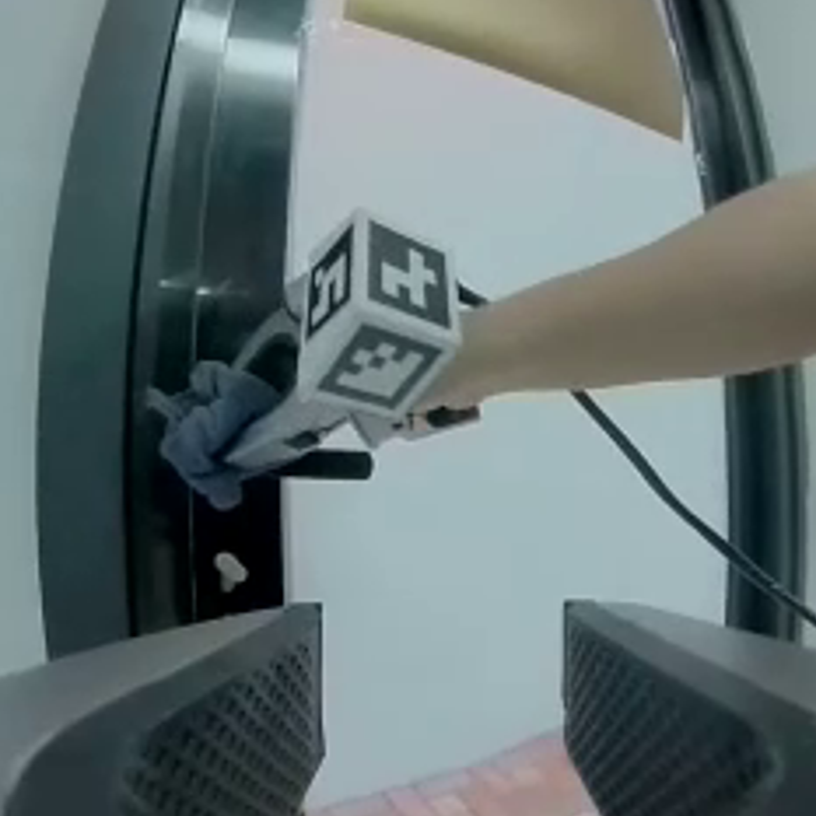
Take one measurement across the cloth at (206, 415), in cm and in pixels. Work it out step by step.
Physical span ≈ 8.0 cm
Endpoints: (183, 477), (226, 366)
Span in pixels = √((226 - 183)² + (477 - 366)²) = 119 px
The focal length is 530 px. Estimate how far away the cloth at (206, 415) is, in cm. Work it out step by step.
Distance from the camera = focal length × physical span / span in pixels = 530 × 8.0 / 119 = 35.6 cm
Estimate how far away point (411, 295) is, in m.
0.26
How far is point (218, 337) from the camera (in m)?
0.41
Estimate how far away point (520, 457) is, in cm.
55.6
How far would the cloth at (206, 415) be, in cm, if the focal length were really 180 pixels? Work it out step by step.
Distance from the camera = focal length × physical span / span in pixels = 180 × 8.0 / 119 = 12.1 cm
